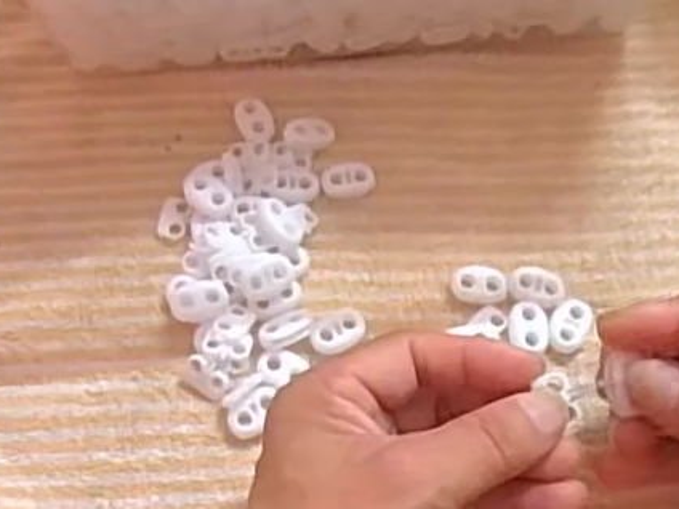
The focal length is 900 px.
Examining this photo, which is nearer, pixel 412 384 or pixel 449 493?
pixel 449 493

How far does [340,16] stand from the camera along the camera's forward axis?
0.373 meters

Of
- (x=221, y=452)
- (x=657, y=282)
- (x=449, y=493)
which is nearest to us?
(x=449, y=493)

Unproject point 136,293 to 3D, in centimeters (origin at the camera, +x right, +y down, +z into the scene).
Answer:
(-8.1, 1.6, 35.9)

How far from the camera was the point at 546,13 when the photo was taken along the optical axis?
38.9 centimetres

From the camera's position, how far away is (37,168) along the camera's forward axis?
14.85 inches

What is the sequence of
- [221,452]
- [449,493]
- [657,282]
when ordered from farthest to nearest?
[657,282]
[221,452]
[449,493]

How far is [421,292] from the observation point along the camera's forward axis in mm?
367

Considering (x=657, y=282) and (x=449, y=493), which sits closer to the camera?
(x=449, y=493)

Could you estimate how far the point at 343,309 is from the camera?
1.171ft

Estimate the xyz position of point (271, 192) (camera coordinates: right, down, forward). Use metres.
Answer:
(-0.028, -0.026, 0.372)

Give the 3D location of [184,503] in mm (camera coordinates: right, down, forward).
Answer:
(-56, 91, 328)

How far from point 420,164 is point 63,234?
153 millimetres

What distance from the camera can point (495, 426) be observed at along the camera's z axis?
27.1 cm

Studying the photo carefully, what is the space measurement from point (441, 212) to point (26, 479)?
0.638 feet

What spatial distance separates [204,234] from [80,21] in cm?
9.6

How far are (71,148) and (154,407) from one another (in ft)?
0.395

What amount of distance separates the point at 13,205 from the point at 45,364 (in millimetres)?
71

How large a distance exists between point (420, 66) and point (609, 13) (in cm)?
8.4

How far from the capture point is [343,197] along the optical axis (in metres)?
0.378

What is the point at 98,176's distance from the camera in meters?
0.378

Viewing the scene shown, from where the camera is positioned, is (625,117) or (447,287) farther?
(625,117)

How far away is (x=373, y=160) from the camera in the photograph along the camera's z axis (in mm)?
387
